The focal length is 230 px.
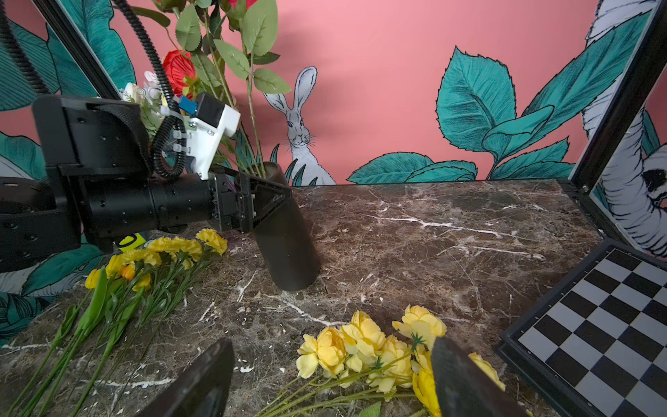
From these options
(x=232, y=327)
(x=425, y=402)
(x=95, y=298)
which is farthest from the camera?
(x=95, y=298)

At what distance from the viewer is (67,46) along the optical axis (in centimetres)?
59.5

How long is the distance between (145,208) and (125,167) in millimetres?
43

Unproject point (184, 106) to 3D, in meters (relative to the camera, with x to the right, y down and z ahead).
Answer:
(-0.158, -0.108, 0.252)

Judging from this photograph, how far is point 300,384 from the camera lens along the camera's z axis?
0.328 m

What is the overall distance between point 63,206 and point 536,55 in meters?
0.712

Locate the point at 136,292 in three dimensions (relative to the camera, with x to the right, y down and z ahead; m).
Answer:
(-0.412, 0.155, 0.495)

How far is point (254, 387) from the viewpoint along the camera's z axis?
335mm

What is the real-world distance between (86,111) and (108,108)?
0.049ft

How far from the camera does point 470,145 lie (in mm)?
565

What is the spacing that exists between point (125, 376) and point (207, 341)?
0.442 feet

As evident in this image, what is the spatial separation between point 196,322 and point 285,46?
0.569m

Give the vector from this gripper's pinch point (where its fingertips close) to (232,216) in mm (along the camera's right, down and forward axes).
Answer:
(-119, -48, 186)

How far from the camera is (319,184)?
73.4 cm

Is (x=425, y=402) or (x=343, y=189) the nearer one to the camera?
(x=425, y=402)

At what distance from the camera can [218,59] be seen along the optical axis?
0.334 m

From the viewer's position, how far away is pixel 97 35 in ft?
1.947

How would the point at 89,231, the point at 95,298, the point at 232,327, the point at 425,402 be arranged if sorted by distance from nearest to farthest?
the point at 89,231 → the point at 425,402 → the point at 232,327 → the point at 95,298

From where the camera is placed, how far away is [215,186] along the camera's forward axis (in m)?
0.267

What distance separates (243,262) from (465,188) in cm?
54.3

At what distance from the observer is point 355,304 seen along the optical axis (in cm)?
39.8

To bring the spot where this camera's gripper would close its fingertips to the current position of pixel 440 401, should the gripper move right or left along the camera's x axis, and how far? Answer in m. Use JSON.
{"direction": "right", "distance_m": 0.040}

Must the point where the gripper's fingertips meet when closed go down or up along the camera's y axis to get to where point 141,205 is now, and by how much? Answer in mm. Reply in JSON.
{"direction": "up", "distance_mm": 59}

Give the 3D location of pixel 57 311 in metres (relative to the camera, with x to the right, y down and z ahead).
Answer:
(-0.600, 0.199, 0.511)

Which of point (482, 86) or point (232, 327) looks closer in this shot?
point (232, 327)

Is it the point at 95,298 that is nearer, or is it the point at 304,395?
the point at 304,395

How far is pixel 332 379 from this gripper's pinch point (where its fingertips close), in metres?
0.279
